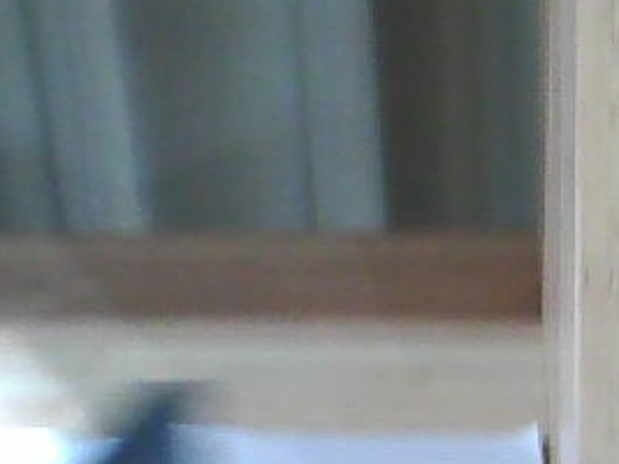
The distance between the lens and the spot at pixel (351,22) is 59.3 cm.
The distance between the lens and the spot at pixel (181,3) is 60.3 cm.
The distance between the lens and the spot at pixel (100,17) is 61.4 cm.
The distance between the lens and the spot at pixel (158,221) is 65.6 cm.
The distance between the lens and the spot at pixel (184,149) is 63.0 cm.
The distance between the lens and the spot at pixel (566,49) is 15.1 cm.
